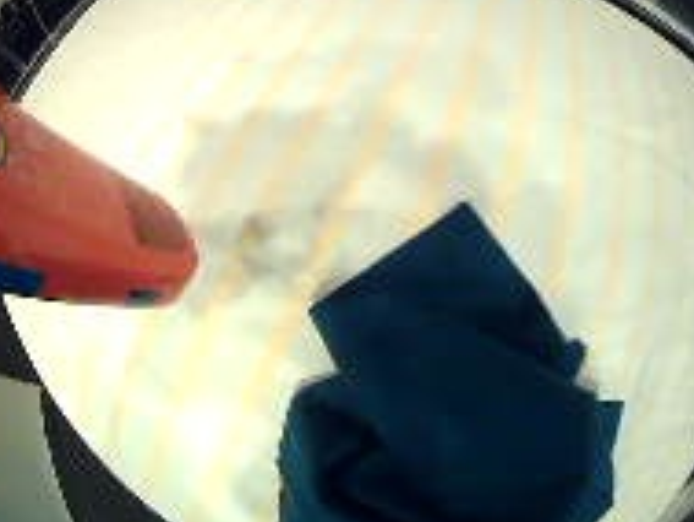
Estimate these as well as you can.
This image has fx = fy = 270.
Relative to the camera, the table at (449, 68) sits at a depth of 9.8 inches.
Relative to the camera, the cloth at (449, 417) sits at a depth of 6.0 inches.
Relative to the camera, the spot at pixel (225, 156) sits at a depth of 10.5 inches.
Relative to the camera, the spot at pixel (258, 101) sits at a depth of 10.6 inches.
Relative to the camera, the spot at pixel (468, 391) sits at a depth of 6.0 inches.
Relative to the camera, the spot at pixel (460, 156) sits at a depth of 9.3 inches.
